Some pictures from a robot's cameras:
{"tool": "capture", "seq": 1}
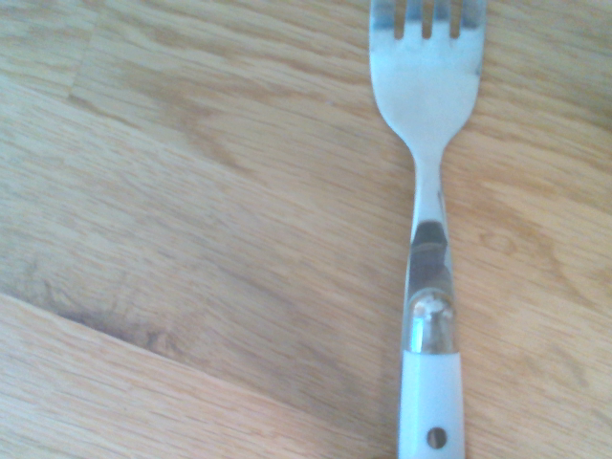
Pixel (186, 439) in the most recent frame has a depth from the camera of 15 cm.
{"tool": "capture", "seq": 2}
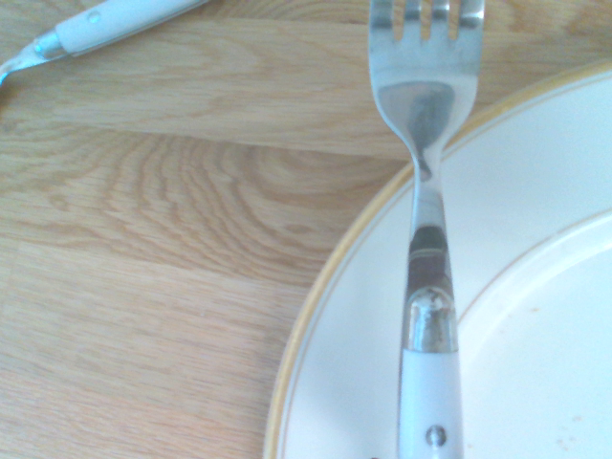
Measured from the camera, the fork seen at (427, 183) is 15 cm away.
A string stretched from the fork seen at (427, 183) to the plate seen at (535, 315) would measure 6 cm.
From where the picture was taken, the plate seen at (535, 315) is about 18 cm away.
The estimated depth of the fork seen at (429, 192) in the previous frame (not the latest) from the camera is 14 cm.
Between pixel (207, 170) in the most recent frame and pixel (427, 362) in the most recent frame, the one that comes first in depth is pixel (427, 362) in the most recent frame.
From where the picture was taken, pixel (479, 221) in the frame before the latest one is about 14 cm away.
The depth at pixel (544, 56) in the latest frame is 20 cm.
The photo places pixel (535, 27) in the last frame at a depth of 20 cm.
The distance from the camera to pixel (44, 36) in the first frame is 14 cm.
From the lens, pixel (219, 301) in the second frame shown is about 21 cm away.
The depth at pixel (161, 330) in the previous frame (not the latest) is 14 cm.
